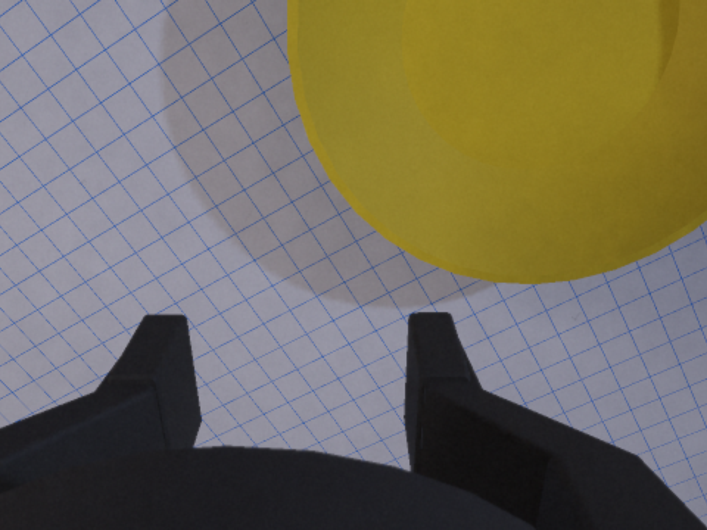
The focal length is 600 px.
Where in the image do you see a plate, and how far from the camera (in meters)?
(547, 119), 0.194 meters

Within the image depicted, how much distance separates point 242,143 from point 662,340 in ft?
0.574

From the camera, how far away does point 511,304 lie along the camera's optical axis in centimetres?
22.7

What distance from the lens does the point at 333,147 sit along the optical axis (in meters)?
0.180

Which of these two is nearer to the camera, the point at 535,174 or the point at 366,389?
the point at 535,174

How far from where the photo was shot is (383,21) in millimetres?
179

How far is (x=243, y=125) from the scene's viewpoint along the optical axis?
0.657 feet

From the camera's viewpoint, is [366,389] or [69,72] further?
[366,389]

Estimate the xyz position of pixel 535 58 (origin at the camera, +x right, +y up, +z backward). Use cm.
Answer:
(5.6, 6.4, -18.6)

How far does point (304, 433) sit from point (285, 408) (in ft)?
0.049

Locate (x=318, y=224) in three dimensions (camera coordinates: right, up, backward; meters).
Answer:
(-0.012, 0.015, -0.215)

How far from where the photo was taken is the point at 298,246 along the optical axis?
0.717ft

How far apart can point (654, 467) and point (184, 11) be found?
25.8 centimetres

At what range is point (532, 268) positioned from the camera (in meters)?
0.195

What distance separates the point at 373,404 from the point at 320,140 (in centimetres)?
11.9

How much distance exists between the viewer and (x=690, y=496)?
266 mm

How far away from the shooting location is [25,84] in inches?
7.71
